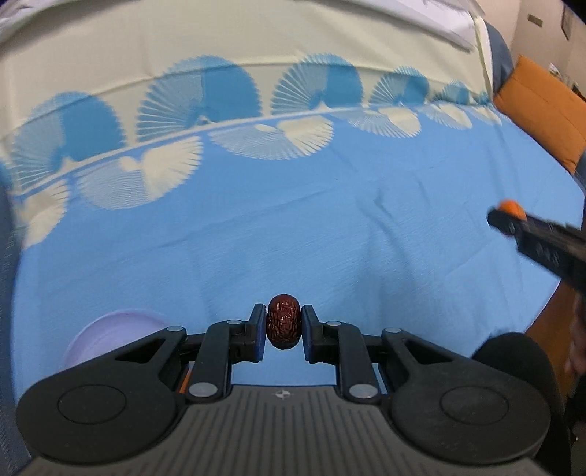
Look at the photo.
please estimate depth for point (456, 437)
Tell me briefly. Roughly 37 mm from the viewpoint.
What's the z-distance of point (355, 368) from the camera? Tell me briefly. 70 mm from the camera.
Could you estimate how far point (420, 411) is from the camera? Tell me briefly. Somewhere near 48 mm.
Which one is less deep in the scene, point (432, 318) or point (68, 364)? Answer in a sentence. Point (68, 364) is in front.
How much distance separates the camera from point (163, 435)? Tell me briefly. Looks like 42 mm.
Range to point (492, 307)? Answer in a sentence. It's 318 mm away.
